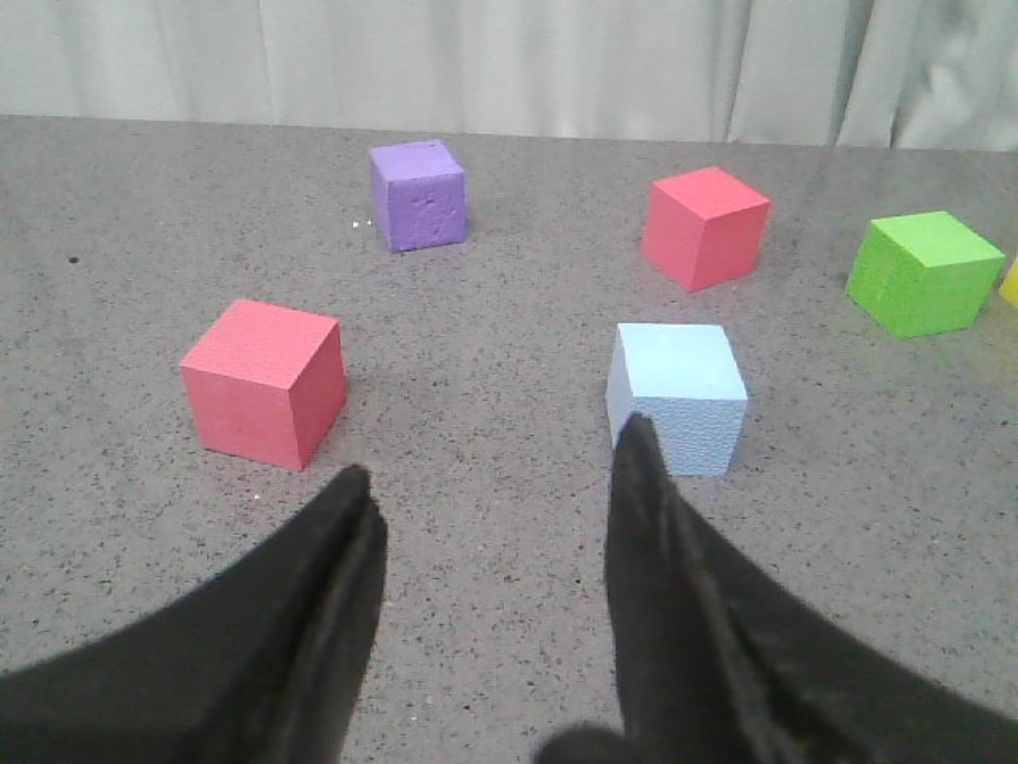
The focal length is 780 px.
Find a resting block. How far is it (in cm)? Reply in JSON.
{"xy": [263, 374], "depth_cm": 39.2}
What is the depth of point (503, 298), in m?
0.556
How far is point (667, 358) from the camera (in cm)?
41.6
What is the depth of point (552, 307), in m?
0.549
